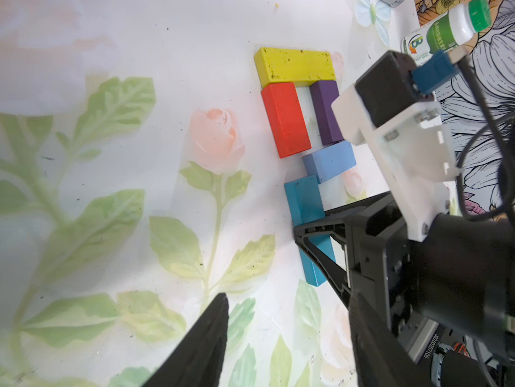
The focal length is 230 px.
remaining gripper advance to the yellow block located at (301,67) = 177 mm.
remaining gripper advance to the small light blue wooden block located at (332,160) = 151 mm.
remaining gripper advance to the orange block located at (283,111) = 140 mm.
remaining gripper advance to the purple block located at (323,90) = 184 mm.
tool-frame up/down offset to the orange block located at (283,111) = Up by 48 mm.
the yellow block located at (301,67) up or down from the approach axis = Up.
